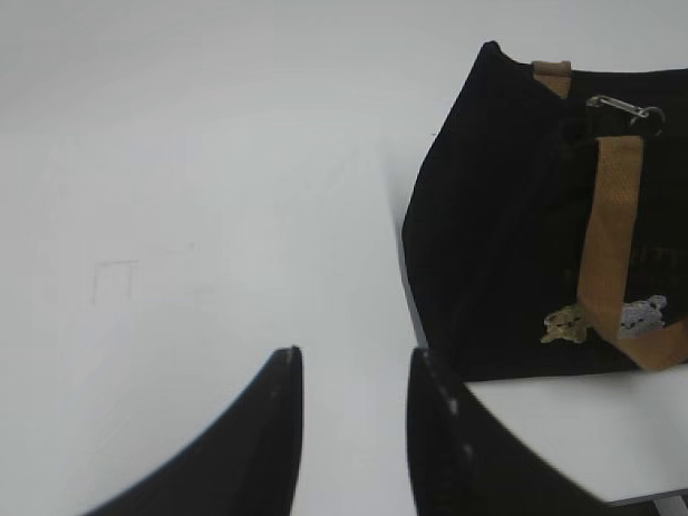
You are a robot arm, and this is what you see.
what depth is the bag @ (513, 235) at 187 millimeters.
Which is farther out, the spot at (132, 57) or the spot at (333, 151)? The spot at (132, 57).
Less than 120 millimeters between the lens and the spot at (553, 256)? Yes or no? No.
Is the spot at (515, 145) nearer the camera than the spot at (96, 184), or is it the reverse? The spot at (515, 145).
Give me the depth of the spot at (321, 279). 266 millimeters.
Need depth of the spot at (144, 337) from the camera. 240 millimeters.
